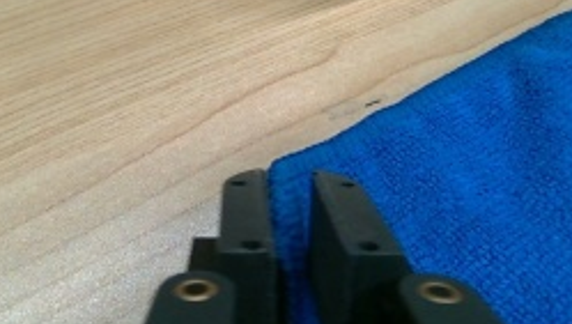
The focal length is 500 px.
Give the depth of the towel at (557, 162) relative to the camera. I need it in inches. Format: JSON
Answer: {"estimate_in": 4.9}
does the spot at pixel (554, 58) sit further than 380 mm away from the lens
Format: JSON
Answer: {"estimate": false}
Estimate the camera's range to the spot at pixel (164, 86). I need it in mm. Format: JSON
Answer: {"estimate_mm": 136}
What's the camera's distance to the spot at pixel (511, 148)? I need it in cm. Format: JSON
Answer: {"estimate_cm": 12.2}
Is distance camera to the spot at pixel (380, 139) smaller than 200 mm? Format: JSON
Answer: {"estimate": true}
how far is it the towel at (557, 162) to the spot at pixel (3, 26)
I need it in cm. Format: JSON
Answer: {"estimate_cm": 15.2}
